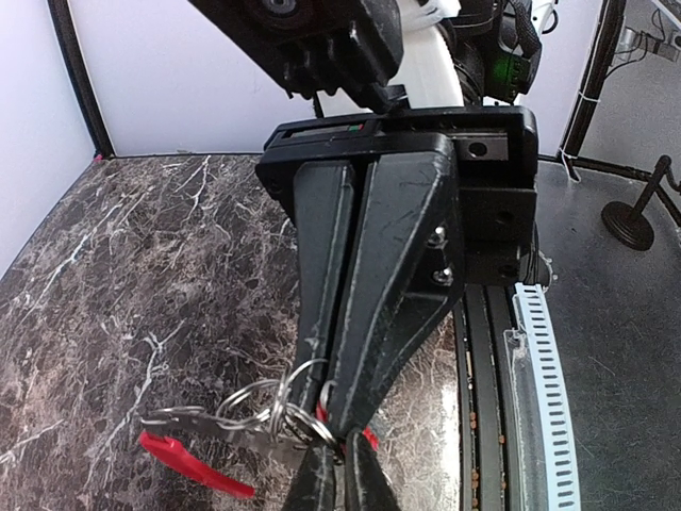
* **the point at (490, 299) distance from viewpoint:** 41 cm
* **proximity winner the point at (478, 464) vs the point at (42, 241):** the point at (478, 464)
* **estimated depth of the point at (533, 155):** 10 cm
* **the point at (154, 199) depth from viewpoint:** 56 cm
* **the point at (231, 112) depth from viewpoint:** 66 cm
* **the point at (601, 14) camera range:** 40 cm
